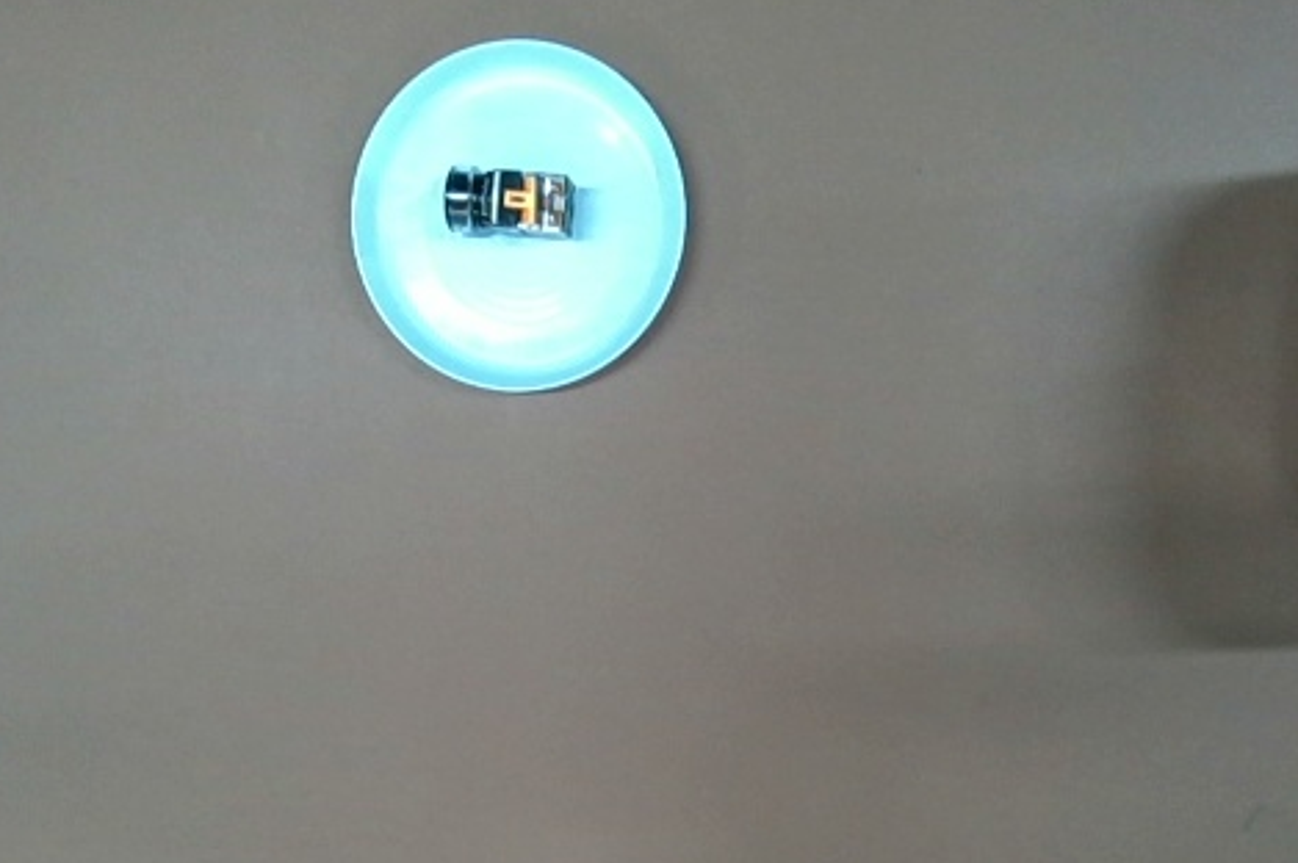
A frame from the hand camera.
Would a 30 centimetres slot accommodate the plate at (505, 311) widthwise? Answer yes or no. yes
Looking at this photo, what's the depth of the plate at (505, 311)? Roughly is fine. 61 centimetres
